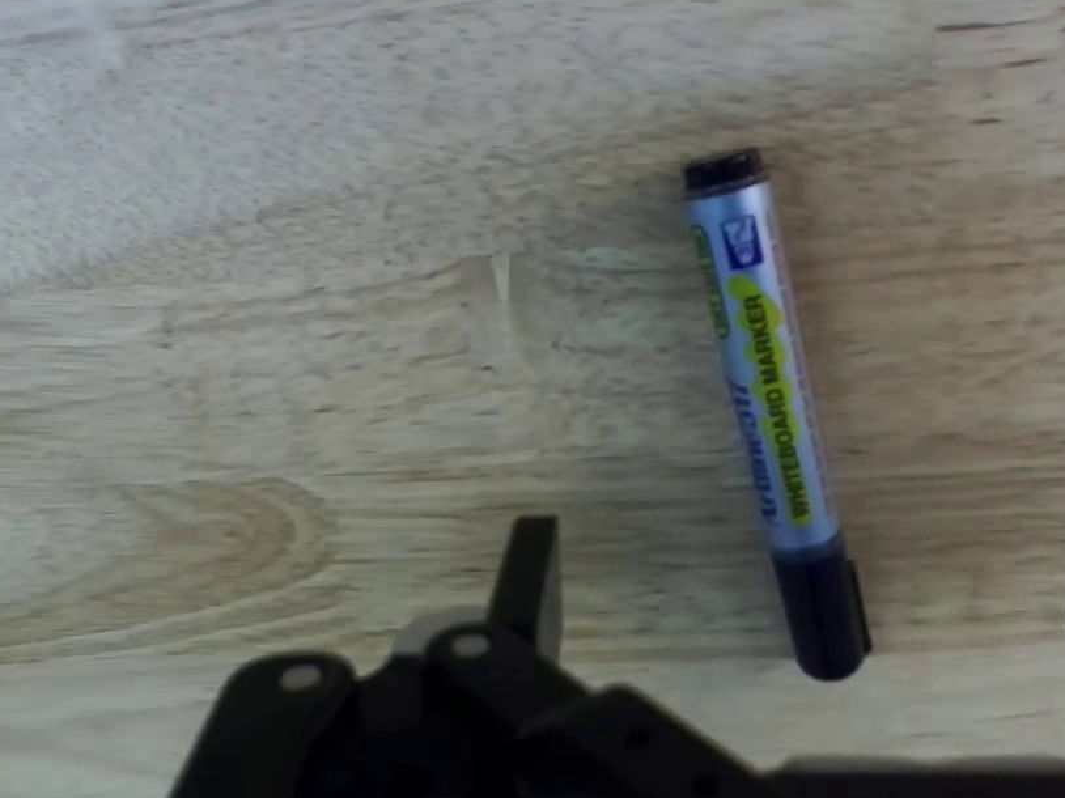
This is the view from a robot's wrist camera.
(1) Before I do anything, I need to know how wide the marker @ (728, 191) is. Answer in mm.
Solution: 16 mm
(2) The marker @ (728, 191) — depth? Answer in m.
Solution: 0.194 m
